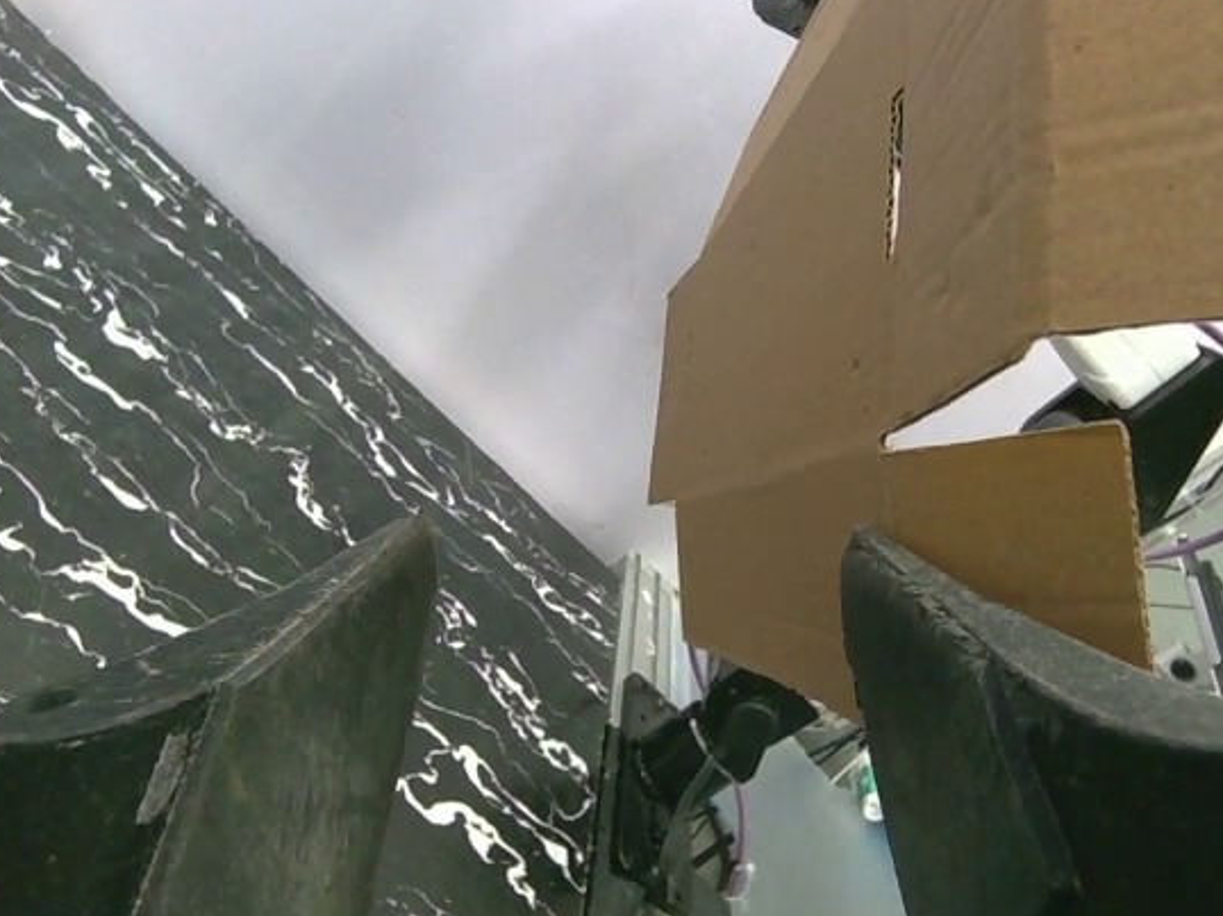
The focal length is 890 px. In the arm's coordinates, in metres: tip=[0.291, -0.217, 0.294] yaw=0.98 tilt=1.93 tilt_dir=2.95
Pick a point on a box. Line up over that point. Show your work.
Box: pixel (1071, 107)
Where the gripper would land: (631, 546)
Gap right in the picture ~ -0.014 m, ignoring height (the point only appears right of the landing spot because of the viewpoint)
Gap up in the picture ~ -0.025 m, ignoring height (the point only appears above the landing spot because of the viewpoint)
Picture right, in the arm's axes = (cos(yaw), sin(yaw)) = (cos(0.98), sin(0.98)) = (0.557, 0.830)
Picture up, in the arm's axes = (-sin(yaw), cos(yaw)) = (-0.830, 0.557)
Move = gap right * picture right + gap up * picture up = -0.014 * (0.557, 0.830) + (-0.025) * (-0.830, 0.557) = (0.013, -0.026) m
Goal = tip + move = (0.291, -0.217) + (0.013, -0.026) = (0.304, -0.243) m
Length of the move = sqrt(0.013**2 + (-0.026)**2) = 0.029 m
Lined up to begin with (within 0.02 m)? 0.029 >= 0.02, so no
